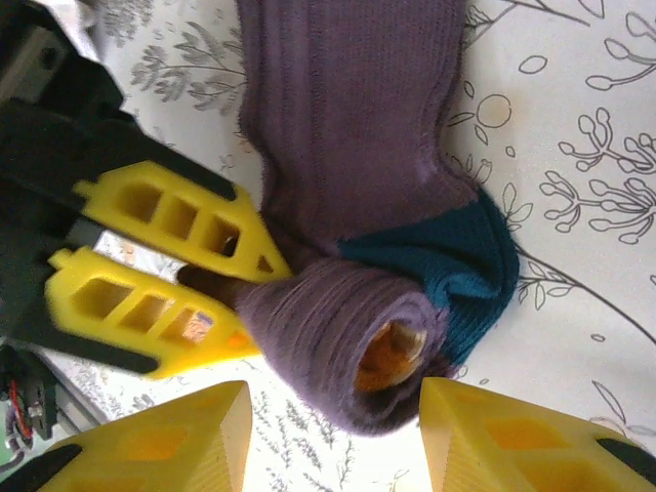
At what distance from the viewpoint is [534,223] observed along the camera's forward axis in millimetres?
106

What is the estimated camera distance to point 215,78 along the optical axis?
170 millimetres

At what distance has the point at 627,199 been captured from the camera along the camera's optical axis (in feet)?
0.306

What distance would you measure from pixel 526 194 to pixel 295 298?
67mm

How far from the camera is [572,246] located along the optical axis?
0.102 m

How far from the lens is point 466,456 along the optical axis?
6.4 cm

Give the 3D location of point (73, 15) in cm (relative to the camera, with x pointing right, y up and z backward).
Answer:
(-14.1, 12.6, -21.6)

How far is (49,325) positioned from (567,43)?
0.468 feet

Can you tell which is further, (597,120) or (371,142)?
(371,142)

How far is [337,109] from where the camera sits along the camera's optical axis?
12.7cm

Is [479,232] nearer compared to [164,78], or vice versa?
[479,232]

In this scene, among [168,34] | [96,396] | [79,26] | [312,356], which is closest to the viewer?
[312,356]

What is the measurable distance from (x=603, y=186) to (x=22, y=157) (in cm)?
13.9

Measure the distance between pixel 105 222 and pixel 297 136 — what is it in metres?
0.066

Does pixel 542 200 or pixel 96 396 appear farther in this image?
pixel 96 396

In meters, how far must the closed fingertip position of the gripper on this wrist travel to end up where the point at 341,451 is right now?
0.082

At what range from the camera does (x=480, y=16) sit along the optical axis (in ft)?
0.347

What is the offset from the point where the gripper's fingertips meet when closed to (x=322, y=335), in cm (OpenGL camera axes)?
(-0.3, 1.5, 0.0)

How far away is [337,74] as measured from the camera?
0.409 feet

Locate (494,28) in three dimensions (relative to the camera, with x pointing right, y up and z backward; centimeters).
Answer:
(4.3, 5.7, -10.4)

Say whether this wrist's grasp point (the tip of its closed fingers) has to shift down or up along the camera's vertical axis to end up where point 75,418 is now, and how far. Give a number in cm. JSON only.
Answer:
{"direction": "down", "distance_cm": 11.2}

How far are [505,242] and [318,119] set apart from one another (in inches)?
2.74

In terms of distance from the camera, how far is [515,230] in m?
0.109

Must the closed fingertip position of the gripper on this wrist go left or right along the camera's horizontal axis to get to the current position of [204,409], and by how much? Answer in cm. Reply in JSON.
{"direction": "left", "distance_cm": 2.5}

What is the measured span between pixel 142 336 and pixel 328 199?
0.226ft

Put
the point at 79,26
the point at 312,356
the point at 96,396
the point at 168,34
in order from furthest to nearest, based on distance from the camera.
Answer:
1. the point at 96,396
2. the point at 79,26
3. the point at 168,34
4. the point at 312,356

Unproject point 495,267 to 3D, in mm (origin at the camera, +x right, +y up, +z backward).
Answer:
(43, -6, -105)
